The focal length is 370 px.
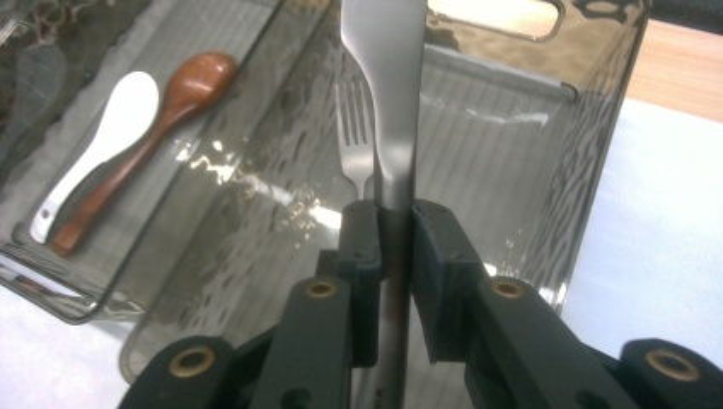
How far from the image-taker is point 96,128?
281 mm

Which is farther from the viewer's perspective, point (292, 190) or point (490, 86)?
point (490, 86)

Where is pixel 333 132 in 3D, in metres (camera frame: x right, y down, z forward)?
(-0.019, -0.051, 0.258)

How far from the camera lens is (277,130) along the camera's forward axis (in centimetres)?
19.6

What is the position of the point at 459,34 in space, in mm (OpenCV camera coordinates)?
(69, -119, 258)

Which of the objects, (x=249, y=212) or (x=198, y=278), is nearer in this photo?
(x=198, y=278)

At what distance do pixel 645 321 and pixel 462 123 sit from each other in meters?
0.159

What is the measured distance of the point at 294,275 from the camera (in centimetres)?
23.0

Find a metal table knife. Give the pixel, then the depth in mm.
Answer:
(384, 84), 85 mm

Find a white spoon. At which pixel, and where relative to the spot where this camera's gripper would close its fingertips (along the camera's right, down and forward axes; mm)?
[103,145], offset (-190, -48, 145)

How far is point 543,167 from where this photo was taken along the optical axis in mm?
240

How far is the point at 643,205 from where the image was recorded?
22.7 centimetres

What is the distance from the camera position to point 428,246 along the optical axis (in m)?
0.076

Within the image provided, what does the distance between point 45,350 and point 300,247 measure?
173 millimetres

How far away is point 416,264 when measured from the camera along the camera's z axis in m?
0.085

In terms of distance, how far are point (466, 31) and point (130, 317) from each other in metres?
0.264

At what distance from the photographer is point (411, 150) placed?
0.084m

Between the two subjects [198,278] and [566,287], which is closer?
[566,287]

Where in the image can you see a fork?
(355, 145)

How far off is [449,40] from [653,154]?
0.507ft

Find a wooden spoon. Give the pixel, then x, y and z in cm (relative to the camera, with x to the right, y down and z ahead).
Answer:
(171, 103), at (-13.6, -7.3, 26.4)
